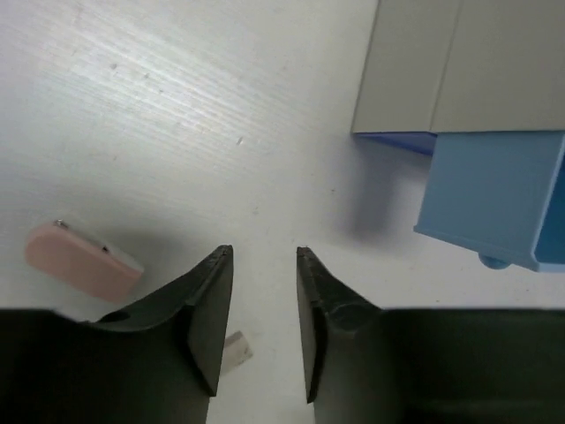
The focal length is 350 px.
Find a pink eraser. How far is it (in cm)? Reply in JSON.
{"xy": [94, 267], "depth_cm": 19.6}
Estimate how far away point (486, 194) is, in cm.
18.1
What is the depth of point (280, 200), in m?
0.273
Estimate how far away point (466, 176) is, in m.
0.192
